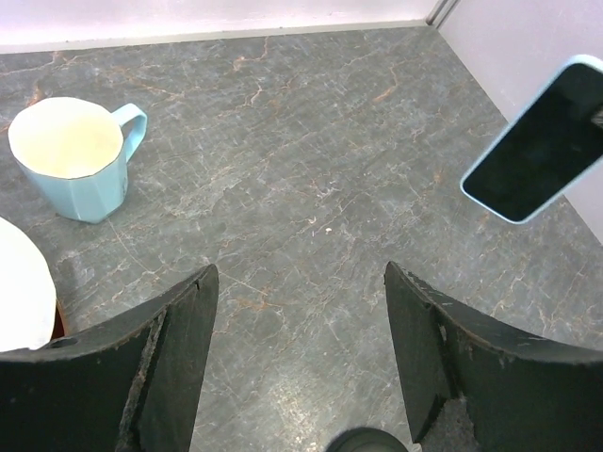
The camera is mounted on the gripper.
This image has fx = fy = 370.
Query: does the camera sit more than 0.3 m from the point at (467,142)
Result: Yes.
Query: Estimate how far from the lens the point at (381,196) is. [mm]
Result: 539 mm.
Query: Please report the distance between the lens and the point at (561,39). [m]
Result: 0.660 m.
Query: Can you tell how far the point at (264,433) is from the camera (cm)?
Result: 35.7 cm.
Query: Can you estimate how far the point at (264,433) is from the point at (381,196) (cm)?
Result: 34.1 cm.
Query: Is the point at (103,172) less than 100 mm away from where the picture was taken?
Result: No.
